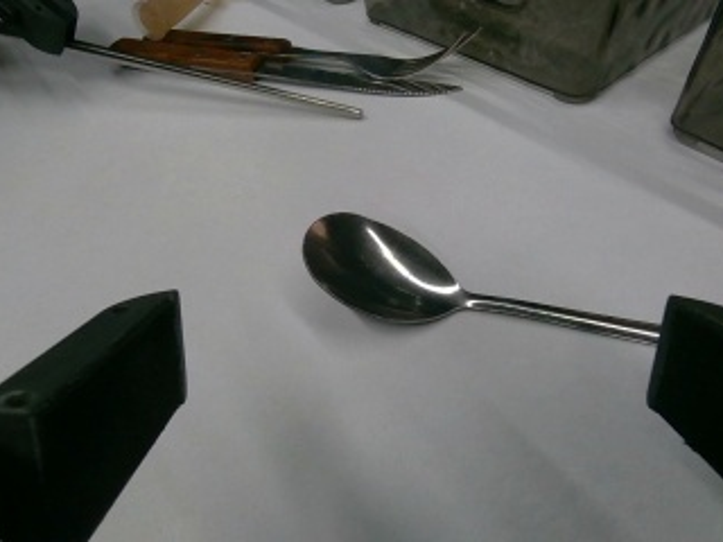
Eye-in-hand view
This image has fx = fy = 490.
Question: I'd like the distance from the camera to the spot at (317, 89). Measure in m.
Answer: 0.24 m from the camera.

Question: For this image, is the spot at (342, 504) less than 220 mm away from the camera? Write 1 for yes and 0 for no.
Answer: 1

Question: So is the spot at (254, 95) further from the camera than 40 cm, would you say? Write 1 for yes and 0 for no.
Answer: 0

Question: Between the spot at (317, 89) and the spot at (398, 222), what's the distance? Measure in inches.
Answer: approx 4 in

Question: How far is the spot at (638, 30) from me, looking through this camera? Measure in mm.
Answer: 203 mm, roughly.

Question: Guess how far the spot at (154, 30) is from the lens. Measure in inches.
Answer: Approximately 11 in.

